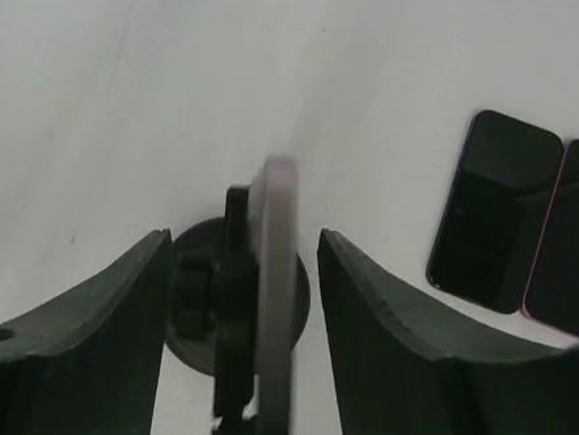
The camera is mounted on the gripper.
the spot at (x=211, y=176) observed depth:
38 centimetres.
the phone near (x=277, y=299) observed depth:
12 centimetres.
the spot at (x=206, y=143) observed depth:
38 centimetres.
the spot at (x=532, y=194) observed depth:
40 centimetres.
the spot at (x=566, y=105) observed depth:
42 centimetres.
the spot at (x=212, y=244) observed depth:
36 centimetres.
